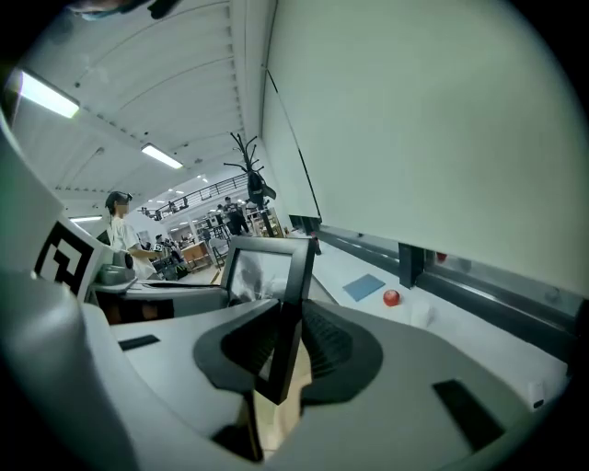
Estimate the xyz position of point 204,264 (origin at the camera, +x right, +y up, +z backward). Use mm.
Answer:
(-2645, -935, -3615)

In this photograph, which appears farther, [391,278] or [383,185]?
[391,278]

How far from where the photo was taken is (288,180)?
6.278 ft

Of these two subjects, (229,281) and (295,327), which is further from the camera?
(229,281)

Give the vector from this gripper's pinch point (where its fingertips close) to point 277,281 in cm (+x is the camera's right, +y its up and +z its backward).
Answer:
(-0.9, 1.0, -1.4)

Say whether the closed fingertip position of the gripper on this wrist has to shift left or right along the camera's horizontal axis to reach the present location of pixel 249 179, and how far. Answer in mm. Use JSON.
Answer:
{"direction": "left", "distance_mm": 384}

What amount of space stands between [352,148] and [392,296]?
734 millimetres

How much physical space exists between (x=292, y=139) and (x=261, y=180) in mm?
535

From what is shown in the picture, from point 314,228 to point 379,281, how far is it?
58.59 inches

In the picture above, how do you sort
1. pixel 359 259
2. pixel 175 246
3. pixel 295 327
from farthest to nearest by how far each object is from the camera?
pixel 175 246 > pixel 359 259 > pixel 295 327

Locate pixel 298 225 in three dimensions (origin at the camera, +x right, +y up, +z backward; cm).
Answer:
(6.6, 14.1, -294.2)

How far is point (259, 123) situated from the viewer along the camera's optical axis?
2.187m

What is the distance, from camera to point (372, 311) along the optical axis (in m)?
0.578

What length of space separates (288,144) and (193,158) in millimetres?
2884

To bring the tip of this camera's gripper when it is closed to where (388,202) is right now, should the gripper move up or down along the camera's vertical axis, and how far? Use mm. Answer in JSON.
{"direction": "up", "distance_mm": 180}

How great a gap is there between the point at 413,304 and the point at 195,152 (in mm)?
4075

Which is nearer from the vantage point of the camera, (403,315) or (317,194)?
(403,315)

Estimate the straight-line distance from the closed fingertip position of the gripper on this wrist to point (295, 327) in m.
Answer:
0.027

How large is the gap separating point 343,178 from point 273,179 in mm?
2326

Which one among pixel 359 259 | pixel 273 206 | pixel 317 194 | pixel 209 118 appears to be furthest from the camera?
pixel 273 206

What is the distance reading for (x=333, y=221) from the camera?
1087 mm

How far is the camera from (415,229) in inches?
17.30

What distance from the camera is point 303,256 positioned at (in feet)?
0.382

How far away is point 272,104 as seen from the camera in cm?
131.0

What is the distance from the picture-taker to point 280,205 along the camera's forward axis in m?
3.027

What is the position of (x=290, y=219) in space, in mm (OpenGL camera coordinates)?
(-113, 286, -3038)

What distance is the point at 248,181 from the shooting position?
1.133m
